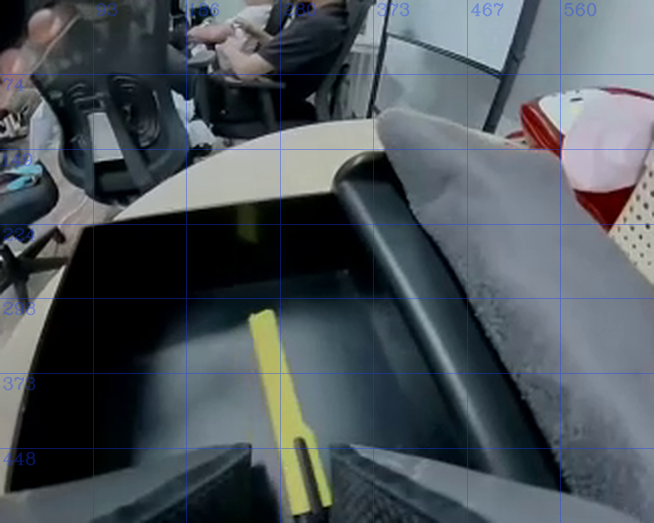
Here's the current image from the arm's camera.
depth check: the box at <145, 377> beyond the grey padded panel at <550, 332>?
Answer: yes
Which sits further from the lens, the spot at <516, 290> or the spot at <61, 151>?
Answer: the spot at <61, 151>
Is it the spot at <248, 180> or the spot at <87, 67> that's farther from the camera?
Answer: the spot at <87, 67>
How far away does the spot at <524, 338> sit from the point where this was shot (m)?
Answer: about 0.071 metres
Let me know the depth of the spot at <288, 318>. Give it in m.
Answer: about 0.156 metres
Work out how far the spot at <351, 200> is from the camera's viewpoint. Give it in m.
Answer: about 0.129 metres
